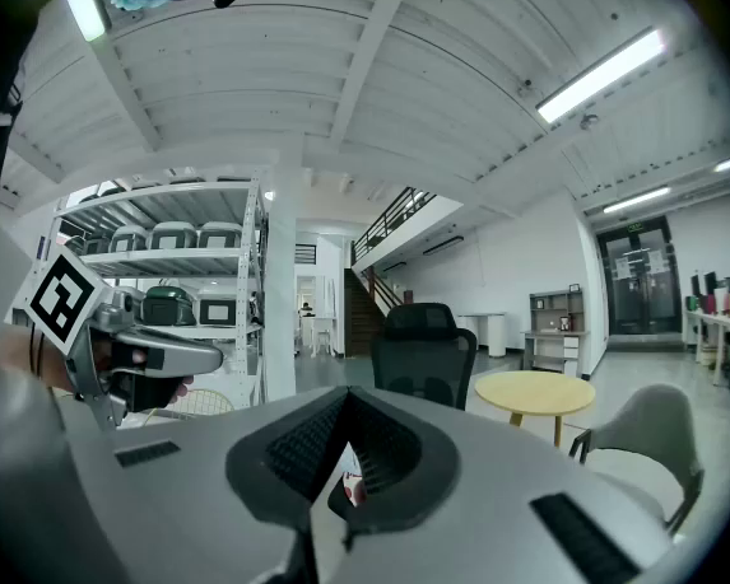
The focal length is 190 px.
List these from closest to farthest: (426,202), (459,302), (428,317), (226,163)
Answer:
1. (428,317)
2. (226,163)
3. (426,202)
4. (459,302)

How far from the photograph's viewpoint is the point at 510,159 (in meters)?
1.769

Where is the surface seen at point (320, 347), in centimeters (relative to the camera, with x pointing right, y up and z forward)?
(-88.4, -112.3, 368.0)

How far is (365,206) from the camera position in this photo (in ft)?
24.748

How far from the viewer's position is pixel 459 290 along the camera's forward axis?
13.390 feet

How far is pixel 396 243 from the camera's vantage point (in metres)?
4.338

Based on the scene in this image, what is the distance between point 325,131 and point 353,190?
19.133 ft

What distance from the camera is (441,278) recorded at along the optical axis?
15.047 feet

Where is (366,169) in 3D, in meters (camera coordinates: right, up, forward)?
(0.028, 1.325, 1.888)

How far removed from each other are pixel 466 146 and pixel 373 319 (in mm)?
3804

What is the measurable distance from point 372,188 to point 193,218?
6.922 m

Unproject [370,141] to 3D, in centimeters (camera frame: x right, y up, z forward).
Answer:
(7.4, 157.9, 173.0)

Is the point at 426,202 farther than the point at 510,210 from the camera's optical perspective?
Yes

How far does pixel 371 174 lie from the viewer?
196.6cm

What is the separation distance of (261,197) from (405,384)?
144.5 centimetres

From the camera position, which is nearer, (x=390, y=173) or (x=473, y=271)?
(x=390, y=173)

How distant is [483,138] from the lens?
1565mm

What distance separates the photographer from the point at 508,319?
2.980 metres

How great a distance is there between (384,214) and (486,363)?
443.2cm

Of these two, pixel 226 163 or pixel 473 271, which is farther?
pixel 473 271

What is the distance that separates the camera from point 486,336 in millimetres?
3363

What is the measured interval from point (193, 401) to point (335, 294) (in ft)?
9.996

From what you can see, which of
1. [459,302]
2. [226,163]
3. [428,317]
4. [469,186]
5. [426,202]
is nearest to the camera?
[428,317]
